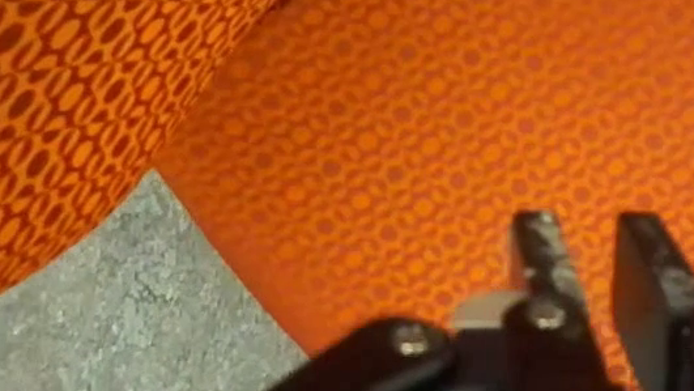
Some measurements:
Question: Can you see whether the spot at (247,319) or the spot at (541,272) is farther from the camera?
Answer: The spot at (247,319).

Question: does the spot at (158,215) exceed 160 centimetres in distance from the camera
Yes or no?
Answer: No.

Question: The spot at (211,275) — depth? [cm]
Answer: 115.1 centimetres.

